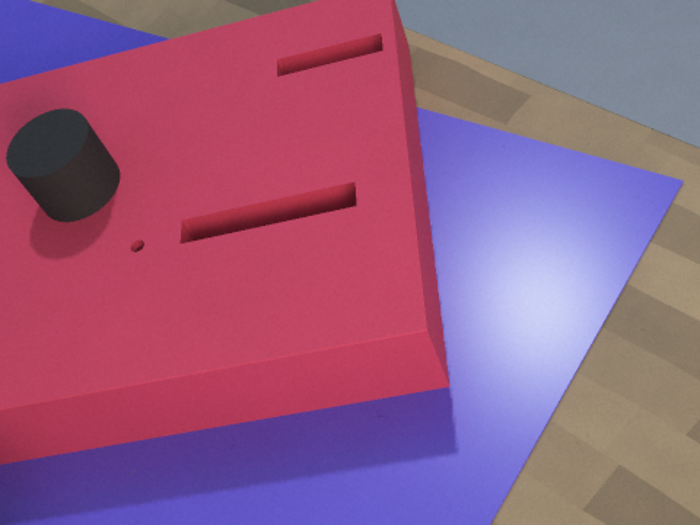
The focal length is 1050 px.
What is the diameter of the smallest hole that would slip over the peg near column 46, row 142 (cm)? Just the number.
3.8
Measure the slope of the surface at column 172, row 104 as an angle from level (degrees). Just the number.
0
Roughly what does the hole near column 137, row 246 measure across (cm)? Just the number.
0.6
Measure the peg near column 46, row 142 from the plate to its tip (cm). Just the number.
3.1
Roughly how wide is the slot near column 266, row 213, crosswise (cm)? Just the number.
1.3
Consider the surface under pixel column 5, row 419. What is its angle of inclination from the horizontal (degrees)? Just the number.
90
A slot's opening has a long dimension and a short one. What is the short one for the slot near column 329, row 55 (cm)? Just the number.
1.1
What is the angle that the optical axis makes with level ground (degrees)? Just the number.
51
